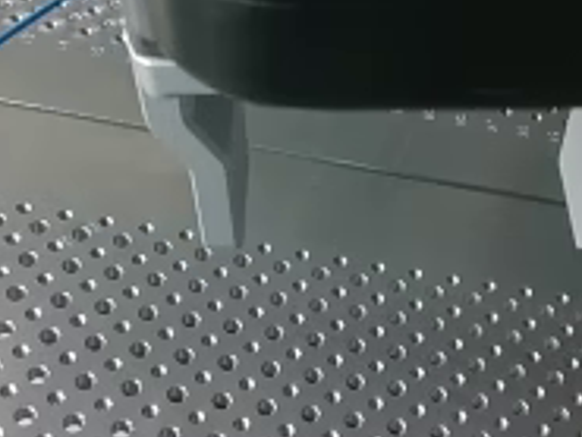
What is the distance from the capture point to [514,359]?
469mm

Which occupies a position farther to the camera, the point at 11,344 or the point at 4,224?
the point at 4,224

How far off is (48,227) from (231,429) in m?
0.137

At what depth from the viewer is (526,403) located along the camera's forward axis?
0.454 metres

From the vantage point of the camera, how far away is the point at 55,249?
470 millimetres

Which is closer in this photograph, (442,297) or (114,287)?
(114,287)

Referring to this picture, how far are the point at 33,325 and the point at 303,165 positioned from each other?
0.563ft

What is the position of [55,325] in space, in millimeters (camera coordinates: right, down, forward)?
(-106, 48, 439)

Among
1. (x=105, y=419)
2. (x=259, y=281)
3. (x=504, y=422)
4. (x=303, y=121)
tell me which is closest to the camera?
(x=105, y=419)

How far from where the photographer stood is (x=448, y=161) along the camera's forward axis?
0.551m

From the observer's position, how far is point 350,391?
0.442 m

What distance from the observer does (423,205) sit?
52.5 centimetres

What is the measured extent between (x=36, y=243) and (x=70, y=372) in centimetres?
7.4

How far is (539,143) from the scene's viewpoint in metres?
0.574

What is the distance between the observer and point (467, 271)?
500 millimetres

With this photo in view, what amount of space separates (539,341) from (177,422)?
186 millimetres

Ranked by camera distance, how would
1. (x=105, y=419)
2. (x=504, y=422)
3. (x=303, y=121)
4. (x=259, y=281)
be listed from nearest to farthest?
(x=105, y=419) → (x=504, y=422) → (x=259, y=281) → (x=303, y=121)

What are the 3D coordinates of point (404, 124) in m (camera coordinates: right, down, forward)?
(0.067, -0.056, 0.564)

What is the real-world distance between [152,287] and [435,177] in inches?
7.01

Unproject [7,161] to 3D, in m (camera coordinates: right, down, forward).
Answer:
(-0.144, -0.029, 0.495)

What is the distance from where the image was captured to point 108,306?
452 mm

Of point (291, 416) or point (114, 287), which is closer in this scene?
point (291, 416)

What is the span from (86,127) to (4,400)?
166 millimetres
